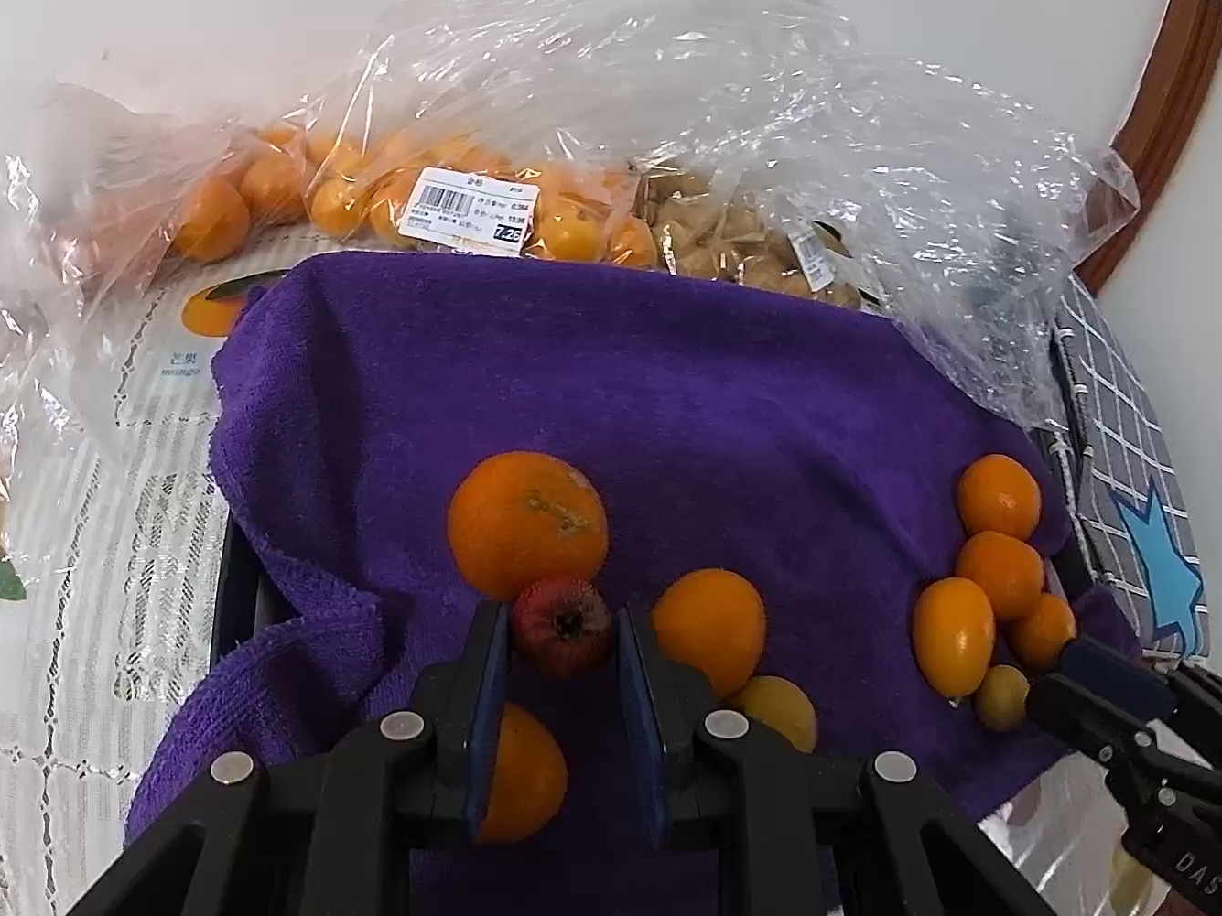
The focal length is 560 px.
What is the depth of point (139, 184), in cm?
16.0
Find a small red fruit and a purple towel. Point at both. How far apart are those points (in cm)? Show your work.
Small red fruit: at (562, 634), depth ≈ 11.2 cm
Purple towel: at (781, 440), depth ≈ 21.1 cm
Gap across the image ≈ 9.8 cm
Depth gap = 21.1 - 11.2 = 9.9 cm
Total distance = √(gap across the image² + depth gap²) = √(9.8² + 9.9²) = 13.9 cm
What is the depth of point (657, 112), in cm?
24.7
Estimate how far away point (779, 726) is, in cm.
12.2
